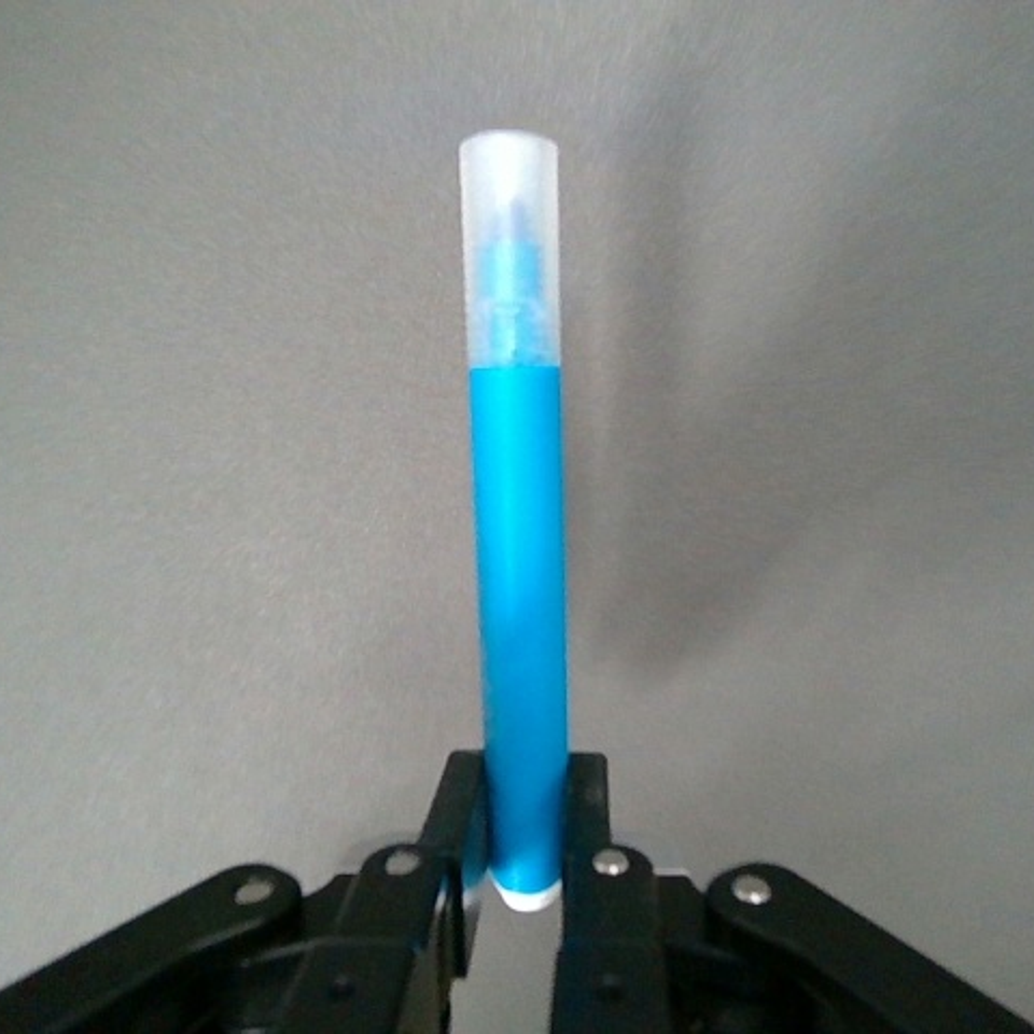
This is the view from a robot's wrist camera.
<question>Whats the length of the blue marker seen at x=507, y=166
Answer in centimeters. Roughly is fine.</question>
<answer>Around 13 cm.</answer>
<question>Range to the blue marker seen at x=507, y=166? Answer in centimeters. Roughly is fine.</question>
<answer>Around 12 cm.</answer>
